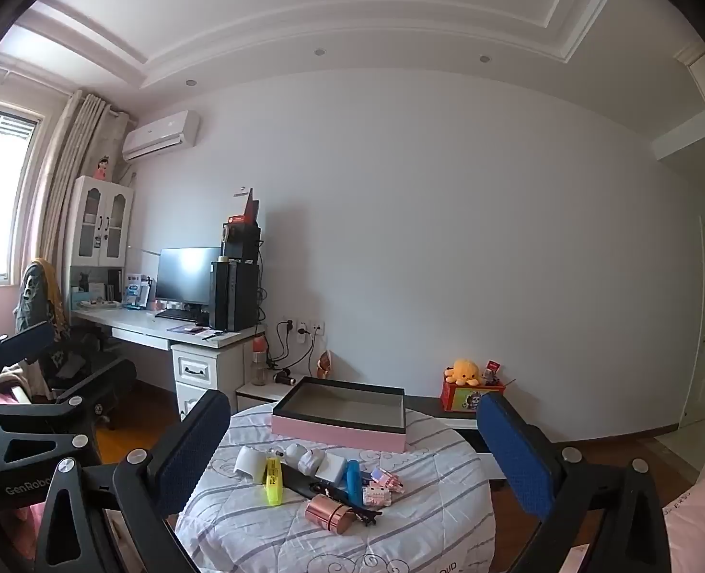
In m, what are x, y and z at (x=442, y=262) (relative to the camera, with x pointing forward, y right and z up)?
(1.606, 0.504, 0.141)

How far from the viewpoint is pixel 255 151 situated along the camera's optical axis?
1.80 meters

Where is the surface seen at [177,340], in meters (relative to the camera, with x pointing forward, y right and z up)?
(1.254, -0.860, -0.251)

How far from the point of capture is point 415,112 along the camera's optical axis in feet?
5.40

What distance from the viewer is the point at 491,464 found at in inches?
46.82

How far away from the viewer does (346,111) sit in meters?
1.71

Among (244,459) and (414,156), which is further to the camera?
(414,156)

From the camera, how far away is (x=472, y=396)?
1.36 metres

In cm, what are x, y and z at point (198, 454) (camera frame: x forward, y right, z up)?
(8.0, -5.4, -5.7)

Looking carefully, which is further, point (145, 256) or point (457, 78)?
point (145, 256)

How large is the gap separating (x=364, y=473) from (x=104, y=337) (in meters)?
2.31

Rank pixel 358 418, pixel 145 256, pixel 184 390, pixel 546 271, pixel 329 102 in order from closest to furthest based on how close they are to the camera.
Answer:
pixel 358 418 < pixel 184 390 < pixel 546 271 < pixel 329 102 < pixel 145 256

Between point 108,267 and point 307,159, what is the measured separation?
1.84 m

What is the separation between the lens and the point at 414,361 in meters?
1.62

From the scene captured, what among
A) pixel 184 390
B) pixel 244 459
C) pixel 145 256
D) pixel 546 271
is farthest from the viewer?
pixel 145 256

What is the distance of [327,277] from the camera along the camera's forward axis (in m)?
1.70

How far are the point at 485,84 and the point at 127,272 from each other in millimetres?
3112

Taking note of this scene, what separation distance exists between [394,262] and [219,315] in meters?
0.99

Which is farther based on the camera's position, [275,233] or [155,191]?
[155,191]

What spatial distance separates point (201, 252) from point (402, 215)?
1.23 m

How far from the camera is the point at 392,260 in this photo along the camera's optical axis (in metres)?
1.65

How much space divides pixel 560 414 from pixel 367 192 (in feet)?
6.23

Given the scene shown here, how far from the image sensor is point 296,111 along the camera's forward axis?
1.76m
